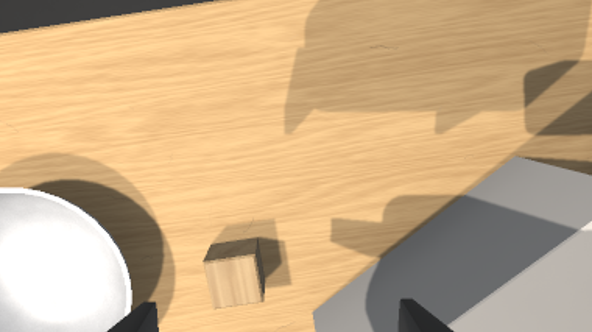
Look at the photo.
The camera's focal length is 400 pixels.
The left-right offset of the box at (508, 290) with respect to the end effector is 10.2 cm right.
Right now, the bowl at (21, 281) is 21.7 cm from the gripper tips.
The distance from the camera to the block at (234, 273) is 24.0 cm.
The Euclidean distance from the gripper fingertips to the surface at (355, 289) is 13.6 cm.
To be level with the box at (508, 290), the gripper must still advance 3.6 cm.
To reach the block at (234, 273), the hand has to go left.
